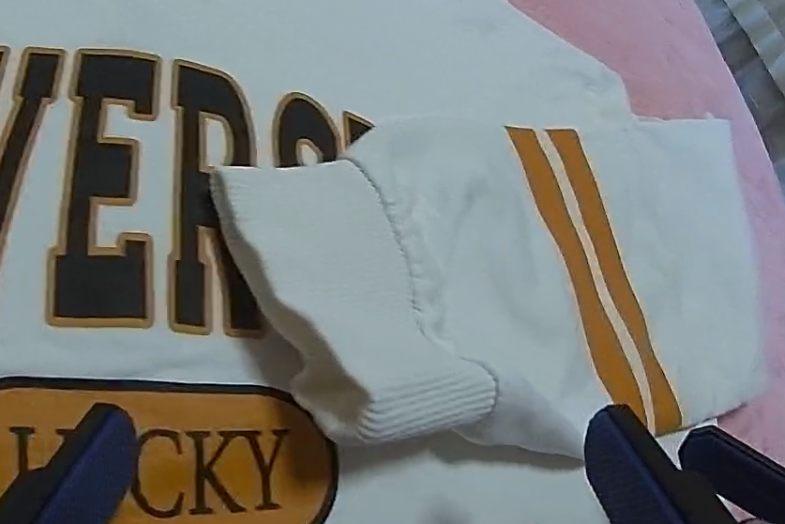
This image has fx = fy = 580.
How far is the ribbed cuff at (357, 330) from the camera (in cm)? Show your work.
Real size ≈ 8.3 cm
Edges: (255, 168), (424, 435)
Apparent size = √((424 − 255)² + (435 − 168)²) = 316 px
Depth = focal length × real size ÷ apparent size = 580 × 8.3 ÷ 316 = 15.2 cm
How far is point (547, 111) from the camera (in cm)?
25.9
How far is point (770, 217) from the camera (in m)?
0.425
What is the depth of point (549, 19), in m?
0.321
